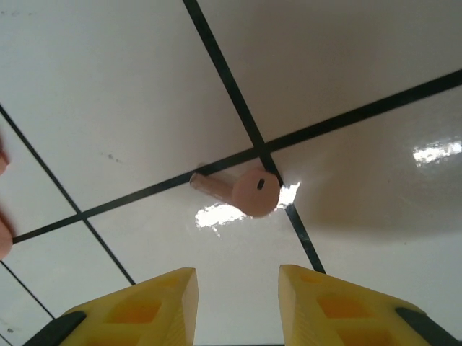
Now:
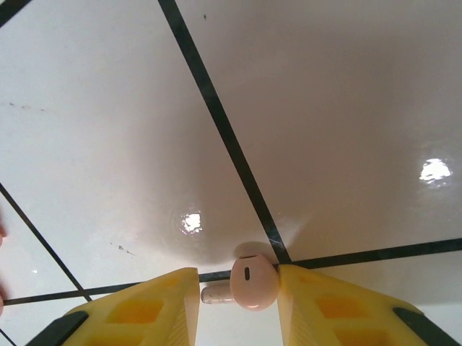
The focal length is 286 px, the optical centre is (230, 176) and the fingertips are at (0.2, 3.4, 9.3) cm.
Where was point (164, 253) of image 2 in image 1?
[153, 160]
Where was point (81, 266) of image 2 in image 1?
[77, 186]
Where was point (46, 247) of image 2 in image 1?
[46, 171]
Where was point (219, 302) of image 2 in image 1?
[209, 194]
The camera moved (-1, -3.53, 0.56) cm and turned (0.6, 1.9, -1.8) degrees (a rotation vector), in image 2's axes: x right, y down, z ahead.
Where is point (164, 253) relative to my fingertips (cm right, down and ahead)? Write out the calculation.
Same point in image 1: (153, 160)
Lens distortion: small
Without the rotation = (153, 160) rotated by (-0.6, -1.9, 1.8) degrees = (143, 160)
Parallax in y = 160 − 253 = -93 px
Pixels from centre = 160 − 176 = -16 px
Depth = (focal length × move down − pixels from centre × move ahead) / parallax = (286 × (-3.53) − (-16) × 0.56) / (-93) = (-1009.58 − (-8.96)) / (-93) = -1000.62 / (-93) = 10.8 cm
Right of the camera = (x − centre x) × depth / focal length = (164 − 230) × 10.8 / 286 = -2.5 cm
Down from the camera = (y − centre y) × depth / focal length = (253 − 176) × 10.8 / 286 = 2.9 cm
Offset = (right, down, depth) − fingertips = (-2.5, 2.9, 10.8) − (0.2, 3.4, 9.3) = (-2.7, -0.5, 1.5) cm
Between the fingers? no
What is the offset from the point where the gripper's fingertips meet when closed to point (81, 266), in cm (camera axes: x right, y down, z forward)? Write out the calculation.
Same point in image 1: (77, 186)
Lens distortion: small
Without the rotation = (77, 186) rotated by (-0.6, -1.9, 1.8) degrees = (64, 184)
Parallax in y = 184 − 266 = -82 px
Pixels from centre = 184 − 176 = 8 px
Depth = (focal length × move down − pixels from centre × move ahead) / parallax = (286 × (-3.53) − 8 × 0.56) / (-82) = (-1009.58 − 4.48) / (-82) = -1014.06 / (-82) = 12.4 cm
Right of the camera = (x − centre x) × depth / focal length = (81 − 230) × 12.4 / 286 = -6.5 cm
Down from the camera = (y − centre y) × depth / focal length = (266 − 176) × 12.4 / 286 = 3.9 cm
Offset = (right, down, depth) − fingertips = (-6.5, 3.9, 12.4) − (0.2, 3.4, 9.3) = (-6.7, 0.5, 3.1) cm
Between the fingers? no
